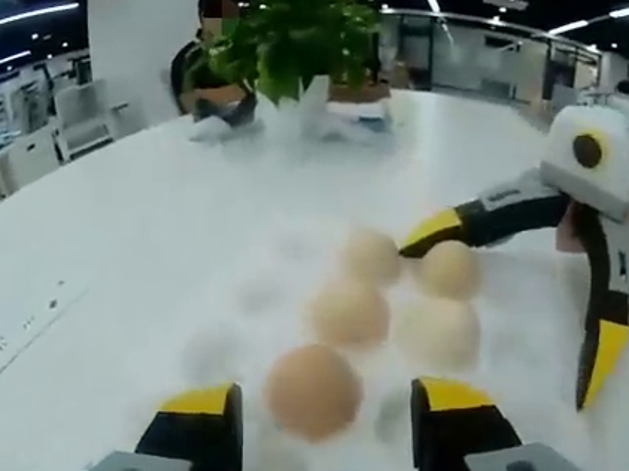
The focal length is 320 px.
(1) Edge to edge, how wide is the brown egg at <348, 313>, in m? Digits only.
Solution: 0.044
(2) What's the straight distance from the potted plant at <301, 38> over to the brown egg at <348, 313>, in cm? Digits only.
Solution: 44.3
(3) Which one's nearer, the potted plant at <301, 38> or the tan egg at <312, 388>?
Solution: tan egg
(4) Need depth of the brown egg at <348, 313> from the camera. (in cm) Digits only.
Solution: 16.1
